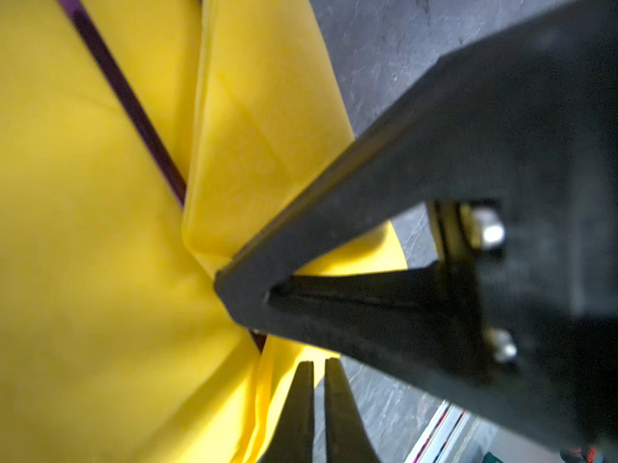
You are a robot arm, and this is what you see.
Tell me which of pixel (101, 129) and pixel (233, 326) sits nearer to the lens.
Pixel (101, 129)

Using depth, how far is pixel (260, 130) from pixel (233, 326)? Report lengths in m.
Around 0.068 m

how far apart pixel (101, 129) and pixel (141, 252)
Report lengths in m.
Around 0.033 m

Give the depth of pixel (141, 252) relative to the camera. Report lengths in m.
Around 0.080 m

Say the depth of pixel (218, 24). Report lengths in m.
Around 0.080 m

